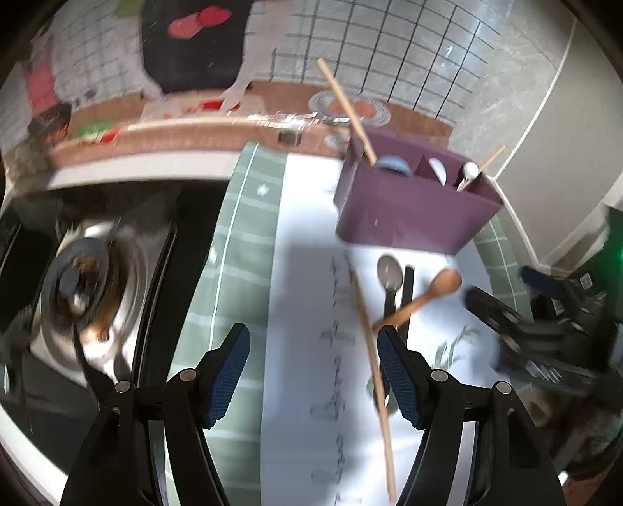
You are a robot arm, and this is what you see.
Measured from the camera, the closer of the point at x=320, y=387 and the point at x=344, y=205 is the point at x=320, y=387.
Depth-wise, the point at x=260, y=86 exceeds the point at x=126, y=348 by 9.5 cm.
The estimated depth of the point at x=336, y=283 from the camera is 23.7 cm.
The camera sees the point at x=385, y=307 at a depth of 23.2 cm.
In this image, the depth of the point at x=191, y=215 is roughly 24.8 cm.
From the point at x=336, y=283 to the point at x=191, y=215 it is 18.0 cm.
The Euclidean distance from the point at x=385, y=307 to the point at x=320, y=387 measures 10.2 cm.
